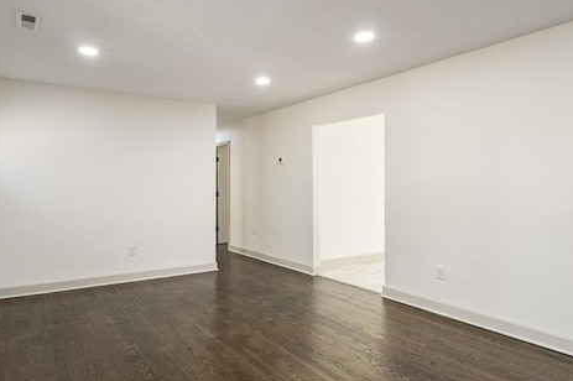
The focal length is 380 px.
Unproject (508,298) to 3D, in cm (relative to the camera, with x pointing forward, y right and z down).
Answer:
(346, 187, 92)

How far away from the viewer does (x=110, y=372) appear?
2.51m

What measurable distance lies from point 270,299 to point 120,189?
244cm

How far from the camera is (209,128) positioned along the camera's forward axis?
18.7 ft

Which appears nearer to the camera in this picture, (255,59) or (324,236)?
(255,59)

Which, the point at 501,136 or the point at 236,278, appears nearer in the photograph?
the point at 501,136

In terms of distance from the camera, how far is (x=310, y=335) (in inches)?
129

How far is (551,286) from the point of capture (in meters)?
3.21

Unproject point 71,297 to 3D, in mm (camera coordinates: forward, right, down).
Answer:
(4182, -2466, 1224)

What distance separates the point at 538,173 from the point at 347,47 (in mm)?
1877

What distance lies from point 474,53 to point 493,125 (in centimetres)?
69

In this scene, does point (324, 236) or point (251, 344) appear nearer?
point (251, 344)

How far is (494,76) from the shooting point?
3.55 m

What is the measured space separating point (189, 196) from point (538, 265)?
4118 mm

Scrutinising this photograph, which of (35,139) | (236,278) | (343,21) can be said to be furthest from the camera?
(236,278)

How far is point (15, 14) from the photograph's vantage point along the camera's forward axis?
2565 mm

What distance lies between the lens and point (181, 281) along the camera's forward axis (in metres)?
5.00

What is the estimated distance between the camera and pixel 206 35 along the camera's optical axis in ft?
10.0

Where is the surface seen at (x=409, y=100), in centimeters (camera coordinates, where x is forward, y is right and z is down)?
(427, 130, -96)

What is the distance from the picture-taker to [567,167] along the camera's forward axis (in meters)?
3.14

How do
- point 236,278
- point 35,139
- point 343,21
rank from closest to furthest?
point 343,21 < point 35,139 < point 236,278

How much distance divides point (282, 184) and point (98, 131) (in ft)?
9.23

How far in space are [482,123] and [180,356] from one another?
3.26 metres
